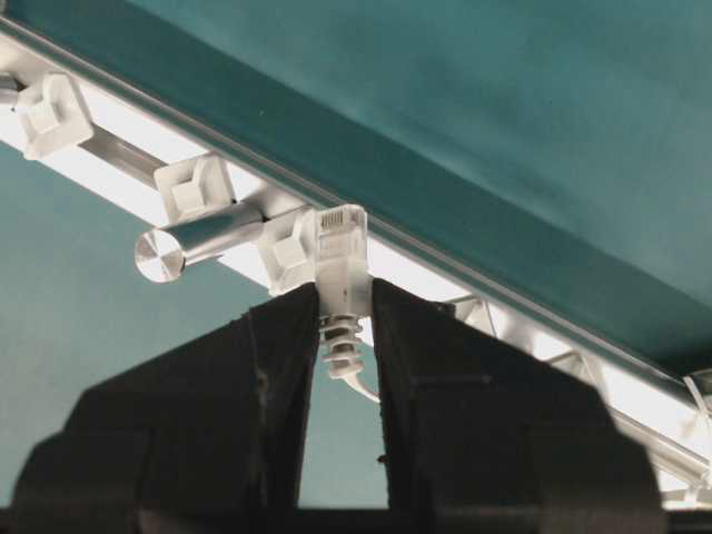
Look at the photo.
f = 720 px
The distance separating the whitish pin at (287,255) and the plug at (342,250) is roughly 4.1 centimetres.
In camera coordinates, the rail at (445,278) has a depth of 19.4 centimetres.
Between point (416,323) and point (561,71), the lens is nearest to point (416,323).
The plug at (342,250) has a depth from the camera of 15.9 centimetres.
The grey post at (200,241) is at a depth of 16.2 centimetres.
The scene depth at point (190,65) is 23.1 centimetres.
